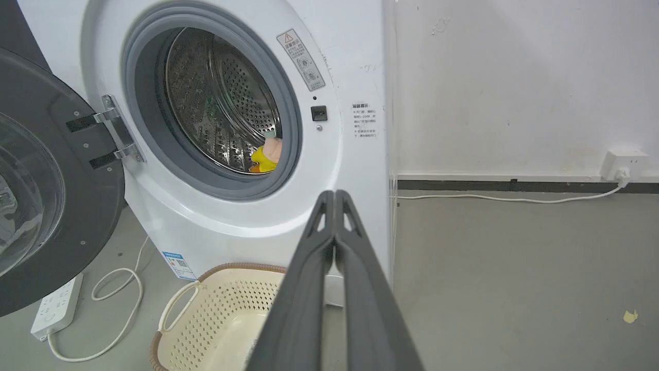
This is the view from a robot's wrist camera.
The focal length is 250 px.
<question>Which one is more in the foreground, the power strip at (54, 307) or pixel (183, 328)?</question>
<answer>pixel (183, 328)</answer>
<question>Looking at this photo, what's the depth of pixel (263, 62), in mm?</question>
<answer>347</answer>
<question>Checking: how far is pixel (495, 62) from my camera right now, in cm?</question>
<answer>70.5</answer>
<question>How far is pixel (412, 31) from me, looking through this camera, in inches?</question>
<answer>28.5</answer>
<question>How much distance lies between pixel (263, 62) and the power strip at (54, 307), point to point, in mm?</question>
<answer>982</answer>
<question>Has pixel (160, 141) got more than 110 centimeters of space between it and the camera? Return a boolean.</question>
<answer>False</answer>
